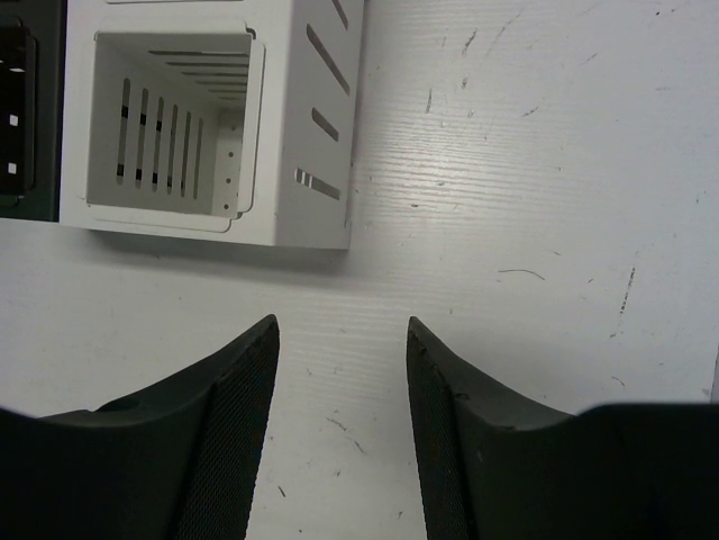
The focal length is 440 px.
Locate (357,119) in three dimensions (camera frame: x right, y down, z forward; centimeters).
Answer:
(-0.1, -10.6, 29.7)

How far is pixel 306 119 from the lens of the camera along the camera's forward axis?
0.197 metres

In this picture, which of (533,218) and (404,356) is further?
(404,356)

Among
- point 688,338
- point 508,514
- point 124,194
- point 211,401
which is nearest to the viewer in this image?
point 508,514

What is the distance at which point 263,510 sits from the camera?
1.074 feet

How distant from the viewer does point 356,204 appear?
30.1 cm

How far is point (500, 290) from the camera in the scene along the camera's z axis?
0.935 ft

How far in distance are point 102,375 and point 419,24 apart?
35.1 cm

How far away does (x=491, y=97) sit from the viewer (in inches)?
11.01

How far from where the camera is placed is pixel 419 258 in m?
0.294

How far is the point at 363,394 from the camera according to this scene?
0.307 m

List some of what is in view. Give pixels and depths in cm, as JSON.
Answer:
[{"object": "white container", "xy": [301, 124], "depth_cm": 19.3}]

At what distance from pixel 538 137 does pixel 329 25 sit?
146 mm

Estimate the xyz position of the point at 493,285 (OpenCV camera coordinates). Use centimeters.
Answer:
(8.7, 0.6, 28.6)

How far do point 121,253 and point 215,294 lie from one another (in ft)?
0.278

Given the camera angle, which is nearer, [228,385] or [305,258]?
[228,385]

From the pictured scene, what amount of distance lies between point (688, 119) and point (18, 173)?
14.14 inches

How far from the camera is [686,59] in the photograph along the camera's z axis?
0.257m
